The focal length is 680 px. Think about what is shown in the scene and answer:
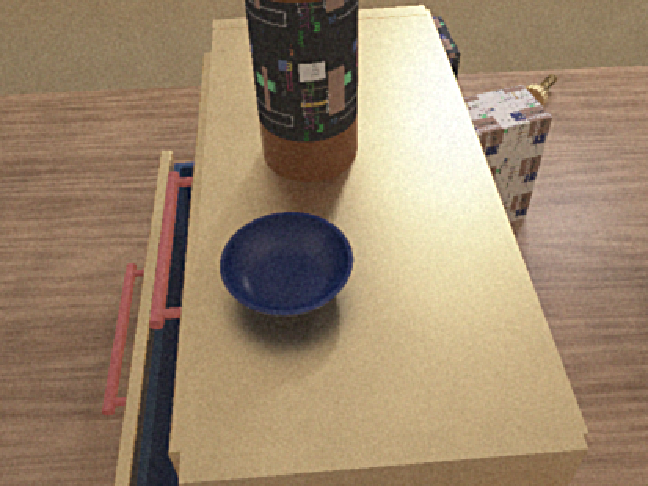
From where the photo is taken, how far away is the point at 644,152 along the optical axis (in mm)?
928

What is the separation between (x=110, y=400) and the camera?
613 mm

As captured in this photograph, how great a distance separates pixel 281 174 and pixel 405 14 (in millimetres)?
266

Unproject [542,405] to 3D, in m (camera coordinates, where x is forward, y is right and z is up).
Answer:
(0.388, 0.123, -0.091)

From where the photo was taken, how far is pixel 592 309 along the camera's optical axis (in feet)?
2.487

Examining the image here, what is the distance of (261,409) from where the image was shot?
0.391 meters

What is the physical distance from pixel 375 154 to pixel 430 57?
0.149 meters

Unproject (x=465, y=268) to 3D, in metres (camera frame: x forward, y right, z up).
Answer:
(0.455, 0.094, -0.017)

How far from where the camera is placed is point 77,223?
2.850 ft

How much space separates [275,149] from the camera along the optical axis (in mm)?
503

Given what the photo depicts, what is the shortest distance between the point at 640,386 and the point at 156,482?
1.566 feet

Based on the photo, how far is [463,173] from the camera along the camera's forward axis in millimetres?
518

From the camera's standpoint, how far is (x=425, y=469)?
37.4 cm
